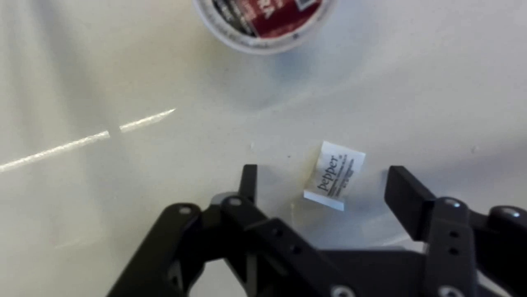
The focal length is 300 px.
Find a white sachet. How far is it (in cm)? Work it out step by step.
Location: (336, 175)
Opposite edges: (321, 204), (344, 147)
Apparent size = sqrt((344 - 321)^2 + (204 - 147)^2) = 61 px
Actual size ≈ 3.7 cm
Depth = focal length * actual size / apparent size = 300 * 3.7 / 61 = 18.2 cm
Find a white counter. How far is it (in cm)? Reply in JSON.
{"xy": [144, 185], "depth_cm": 17.5}
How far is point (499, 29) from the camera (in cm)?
14.6
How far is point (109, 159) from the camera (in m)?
0.168
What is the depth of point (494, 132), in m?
0.164
